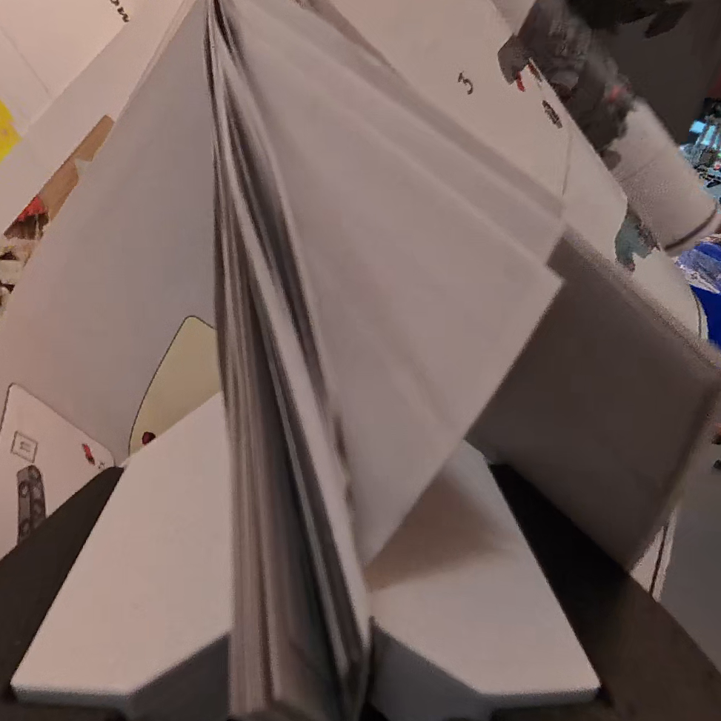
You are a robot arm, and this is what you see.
Q1. What depth would a depth sensor at the camera report for the spot at (576, 569) (millimetres)? Leave out the unit.
A1. 78

Q2. Estimate the depth separation of the spot at (99, 182) relative to the spot at (513, 405). [millimetres] Leave out the unit.
A2. 41

Q3. I want to know how far the spot at (625, 422) is from the camera. [millimetres] Leave out the unit.
A3. 76

Q4. What's the distance from my viewpoint to the spot at (422, 711) (millimetres)? Leave out the unit.
A4. 65

